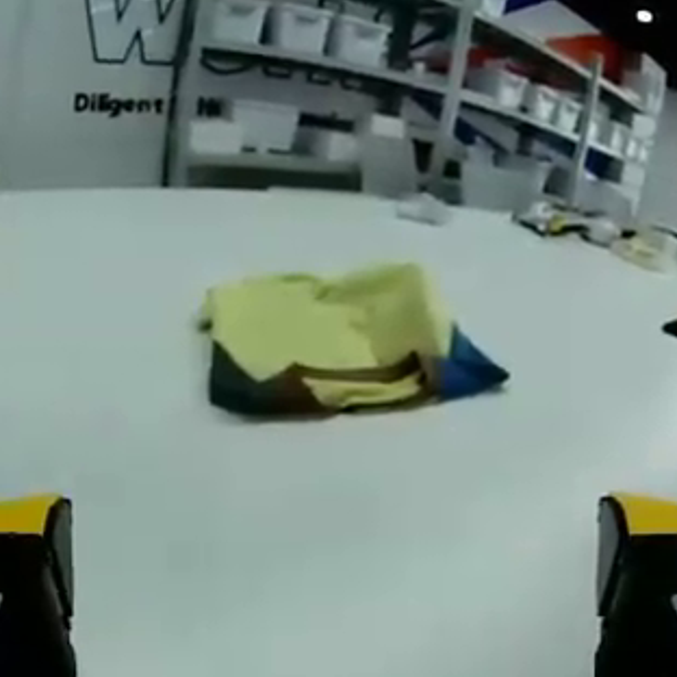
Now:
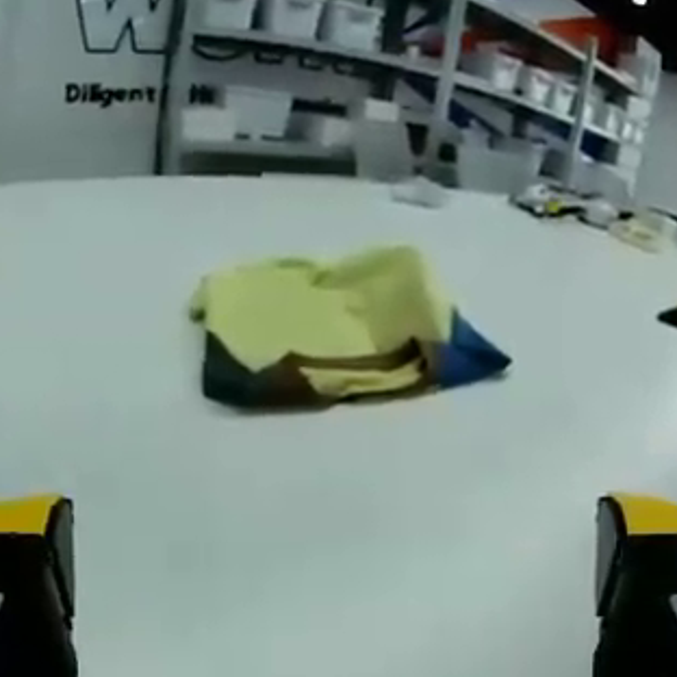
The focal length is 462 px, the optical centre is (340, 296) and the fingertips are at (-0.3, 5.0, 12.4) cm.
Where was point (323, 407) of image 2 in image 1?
[326, 417]
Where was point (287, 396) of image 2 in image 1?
[291, 405]
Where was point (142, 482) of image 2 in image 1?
[146, 485]
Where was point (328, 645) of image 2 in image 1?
[326, 643]
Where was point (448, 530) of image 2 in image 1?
[445, 535]
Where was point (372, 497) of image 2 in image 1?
[371, 503]
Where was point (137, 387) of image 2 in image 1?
[143, 394]
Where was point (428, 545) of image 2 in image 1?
[426, 549]
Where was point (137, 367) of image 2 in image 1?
[144, 375]
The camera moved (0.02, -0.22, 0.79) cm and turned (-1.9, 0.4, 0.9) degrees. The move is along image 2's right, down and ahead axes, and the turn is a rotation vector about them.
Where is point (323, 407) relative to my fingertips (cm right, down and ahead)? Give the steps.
Same point in image 1: (326, 417)
Lens distortion: small
Without the rotation = (326, 417) rotated by (1.9, -0.4, -0.9) degrees = (325, 401)
Shift in y = 401 − 407 = -6 px, too small to triangulate
Depth by eye ≈ 33.6 cm
Right of the camera ≈ -1.2 cm
Down from the camera ≈ 8.3 cm
From the fingertips = (right, down, depth) − fingertips = (-1.2, 8.3, 33.6) − (-0.3, 5.0, 12.4) = (-0.9, 3.3, 21.2) cm
Between the fingers? no
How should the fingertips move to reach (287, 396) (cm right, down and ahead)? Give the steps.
Same point in image 1: (291, 405)
Lens distortion: small
Without the rotation = (291, 405) rotated by (1.9, -0.4, -0.9) degrees = (290, 390)
Shift in y = 390 − 396 = -6 px, too small to triangulate
Depth by eye ≈ 32.4 cm
Right of the camera ≈ -3.8 cm
Down from the camera ≈ 7.2 cm
From the fingertips = (right, down, depth) − fingertips = (-3.8, 7.2, 32.4) − (-0.3, 5.0, 12.4) = (-3.5, 2.2, 20.0) cm
Between the fingers? no
